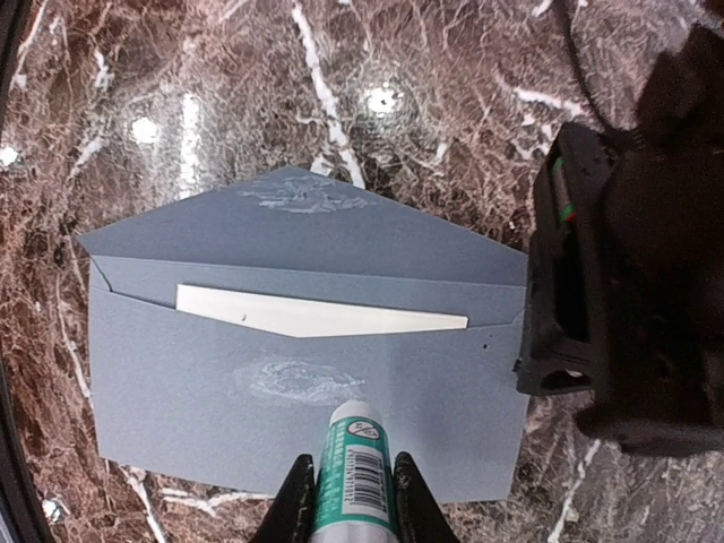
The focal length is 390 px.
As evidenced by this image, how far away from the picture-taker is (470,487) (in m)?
0.166

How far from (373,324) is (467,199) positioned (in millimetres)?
68

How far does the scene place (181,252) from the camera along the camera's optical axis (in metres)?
0.164

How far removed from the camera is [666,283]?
63 mm

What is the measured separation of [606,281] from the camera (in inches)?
2.84

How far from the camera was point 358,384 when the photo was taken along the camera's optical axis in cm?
16.4

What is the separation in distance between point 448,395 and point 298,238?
9.6 centimetres

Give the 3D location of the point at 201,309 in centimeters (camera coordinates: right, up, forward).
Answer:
(-6.7, -1.7, 16.4)

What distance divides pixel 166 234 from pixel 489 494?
0.202 meters

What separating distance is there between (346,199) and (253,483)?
14.1cm

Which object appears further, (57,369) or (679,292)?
(57,369)

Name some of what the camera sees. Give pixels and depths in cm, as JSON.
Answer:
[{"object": "green-labelled tube", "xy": [353, 470], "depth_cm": 8.2}]

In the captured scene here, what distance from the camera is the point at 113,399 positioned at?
0.544 ft

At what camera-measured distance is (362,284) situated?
163 mm

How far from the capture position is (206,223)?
16.4cm

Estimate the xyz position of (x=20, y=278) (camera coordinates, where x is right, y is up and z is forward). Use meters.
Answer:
(-0.188, -0.004, 0.165)

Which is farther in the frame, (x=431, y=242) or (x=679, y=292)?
(x=431, y=242)
